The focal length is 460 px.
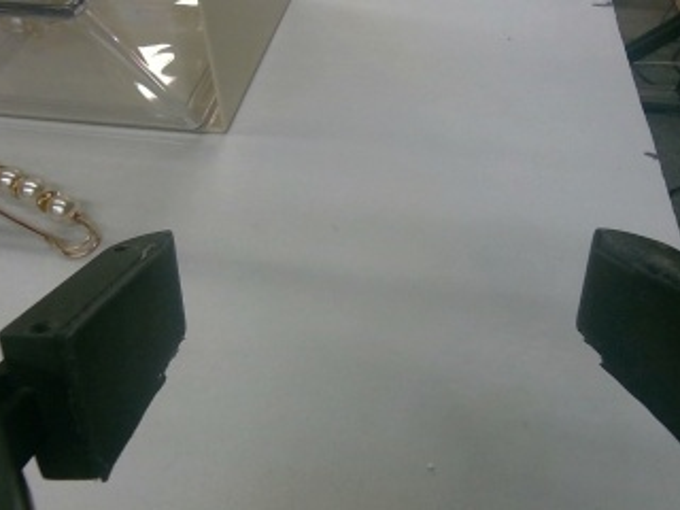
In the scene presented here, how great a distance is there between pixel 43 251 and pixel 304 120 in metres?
0.12

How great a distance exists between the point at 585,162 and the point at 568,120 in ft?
0.09

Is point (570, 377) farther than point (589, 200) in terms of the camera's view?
No

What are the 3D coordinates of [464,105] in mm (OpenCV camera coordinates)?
(58, -70, 214)

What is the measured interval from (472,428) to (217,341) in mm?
84

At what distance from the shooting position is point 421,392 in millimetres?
139

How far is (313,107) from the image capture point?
21.8cm

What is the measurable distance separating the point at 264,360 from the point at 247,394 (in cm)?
1.2

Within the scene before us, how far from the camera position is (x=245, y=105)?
0.22 meters

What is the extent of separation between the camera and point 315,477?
12.7cm

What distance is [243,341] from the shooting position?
0.497 ft

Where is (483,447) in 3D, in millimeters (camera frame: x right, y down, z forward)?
(41, 54, 130)

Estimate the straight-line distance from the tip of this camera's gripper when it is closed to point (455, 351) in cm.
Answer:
4.9

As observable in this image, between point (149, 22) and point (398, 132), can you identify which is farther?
point (398, 132)

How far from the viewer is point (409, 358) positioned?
14.5cm

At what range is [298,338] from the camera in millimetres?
151

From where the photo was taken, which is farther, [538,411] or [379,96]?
[379,96]

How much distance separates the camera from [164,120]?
207mm

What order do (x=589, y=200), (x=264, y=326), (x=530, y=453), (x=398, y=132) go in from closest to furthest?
(x=530, y=453) → (x=264, y=326) → (x=589, y=200) → (x=398, y=132)

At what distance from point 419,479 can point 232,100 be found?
17.3 cm

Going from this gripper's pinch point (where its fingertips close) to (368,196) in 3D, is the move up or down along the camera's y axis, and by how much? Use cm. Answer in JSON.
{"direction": "up", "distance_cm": 3.0}

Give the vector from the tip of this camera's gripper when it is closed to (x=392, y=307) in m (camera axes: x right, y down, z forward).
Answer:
(0.007, 0.011, 0.044)

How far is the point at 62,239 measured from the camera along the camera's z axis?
0.18 meters

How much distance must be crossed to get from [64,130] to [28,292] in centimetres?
8.9

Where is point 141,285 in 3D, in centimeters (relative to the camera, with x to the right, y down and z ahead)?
(-3.4, 0.5, 7.8)

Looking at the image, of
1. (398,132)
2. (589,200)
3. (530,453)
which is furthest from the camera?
(398,132)

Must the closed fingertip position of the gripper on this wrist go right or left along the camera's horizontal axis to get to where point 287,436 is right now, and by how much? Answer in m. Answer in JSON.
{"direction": "left", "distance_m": 0.026}
